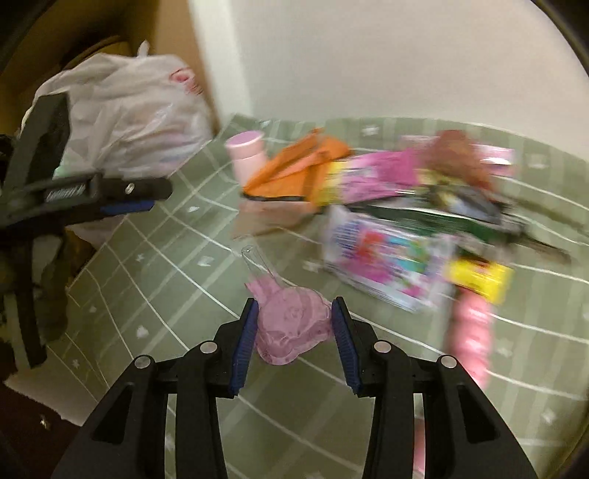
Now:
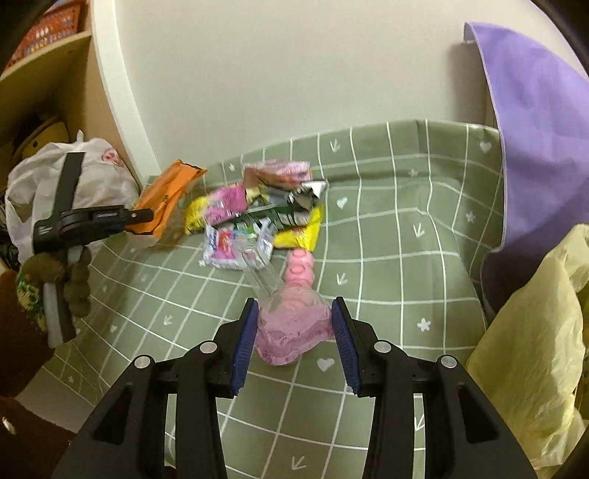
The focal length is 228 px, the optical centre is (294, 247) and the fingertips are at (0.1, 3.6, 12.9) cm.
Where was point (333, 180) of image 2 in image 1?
[520, 203]
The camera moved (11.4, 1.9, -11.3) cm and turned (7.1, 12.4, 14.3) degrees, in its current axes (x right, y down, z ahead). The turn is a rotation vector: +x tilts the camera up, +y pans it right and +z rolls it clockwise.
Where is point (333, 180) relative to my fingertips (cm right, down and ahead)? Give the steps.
Match in image 1: (520, 203)
Lens distortion: too large to triangulate
Estimated depth: about 29.0 cm
Right of the camera: about 5.2 cm
Down from the camera: about -8.9 cm
From the fingertips = (right, down, depth) - fingertips = (5.2, -8.9, 29.0) - (0.1, 3.6, 12.9) = (5.1, -12.5, 16.1) cm
Between the fingers? no
